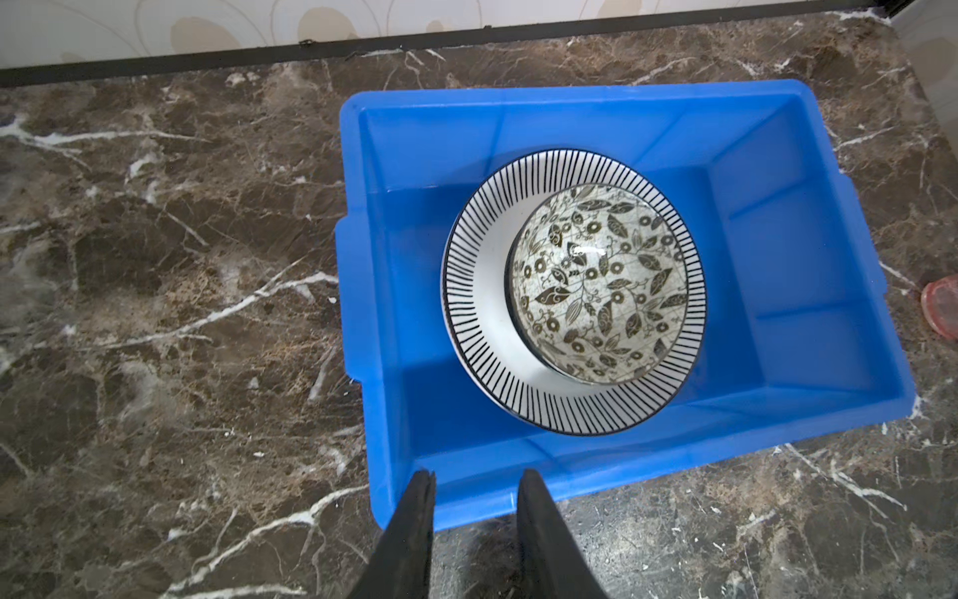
Q: Considering the location of the striped-rim plate at (x=482, y=332), what displacement along the camera's left/right, up/down and forward/back would the black-white floral bowl at (x=597, y=280) need to reach it?
A: 86 millimetres left, 37 millimetres down, 1 millimetre forward.
Q: Hey, can you tell whether the blue bin at (x=570, y=93) is left or right of the gripper in this picture?
A: Right.
Q: Which way in the image, up or down, should the robot move the black-white floral bowl at (x=597, y=280) to put it at the blue bin at (x=570, y=93)?
A: Up.
